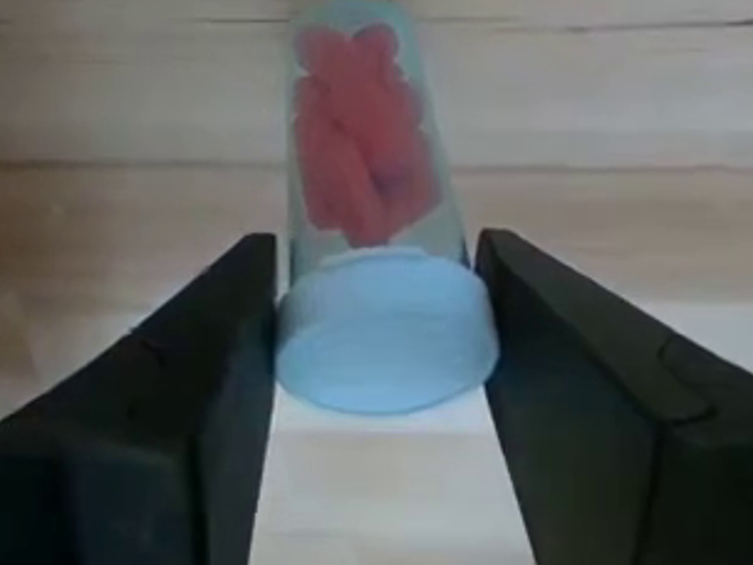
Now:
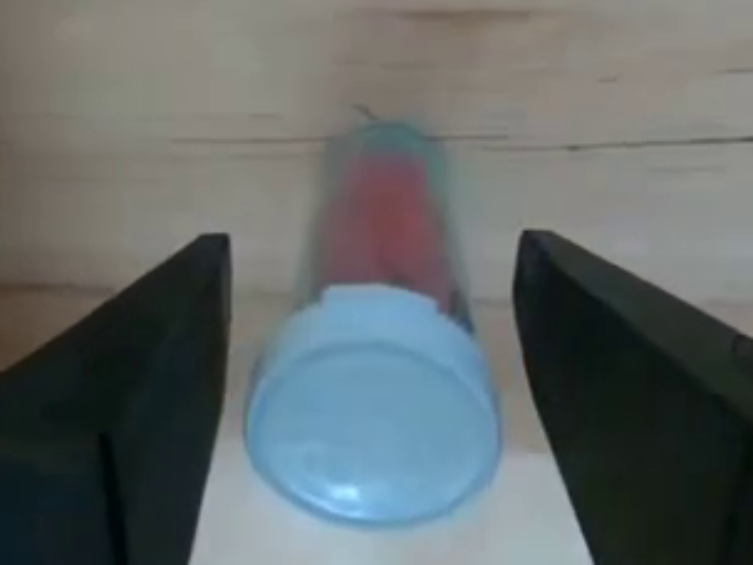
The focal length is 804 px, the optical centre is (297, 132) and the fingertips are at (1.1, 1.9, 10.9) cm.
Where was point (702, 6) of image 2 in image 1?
out of view
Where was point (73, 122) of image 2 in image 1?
[79, 2]
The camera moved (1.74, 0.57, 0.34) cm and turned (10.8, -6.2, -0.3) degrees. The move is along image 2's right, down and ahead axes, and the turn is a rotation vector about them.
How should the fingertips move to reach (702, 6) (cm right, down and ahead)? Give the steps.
Same point in image 1: out of view, so can't triangulate
Depth: about 12.1 cm
Right of the camera = (x - centre x) * depth / focal length = (702 - 297) * 12.1 / 804 = 6.1 cm
Down from the camera = (y - centre y) * depth / focal length = (6 - 132) * 12.1 / 804 = -1.9 cm
From the fingertips = (right, down, depth) - fingertips = (6.1, -1.9, 12.1) - (1.1, 1.9, 10.9) = (5.0, -3.8, 1.2) cm
Would the fingertips close on that exact spot? no
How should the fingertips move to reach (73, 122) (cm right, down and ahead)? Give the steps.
Same point in image 1: (79, 2)
Lens distortion: small
Corrected for the turn = (79, 2) rotated by (-10.8, 6.2, 0.3) degrees = (173, 155)
Disparity in x = 173 - 73 = 100 px
Pixels from centre = 173 - 297 = -124 px
Depth = (focal length * move right - pixels from centre * move ahead) / disparity = (804 * 1.74 - (-124) * 0.34) / 100 = (1398.96 - (-42.16)) / 100 = 1441.12 / 100 = 14.4 cm
Right of the camera = (x - centre x) * depth / focal length = (73 - 297) * 14.4 / 804 = -4.0 cm
Down from the camera = (y - centre y) * depth / focal length = (122 - 132) * 14.4 / 804 = -0.2 cm
From the fingertips = (right, down, depth) - fingertips = (-4.0, -0.2, 14.4) - (1.1, 1.9, 10.9) = (-5.1, -2.1, 3.5) cm
Would the fingertips close on that exact spot? no
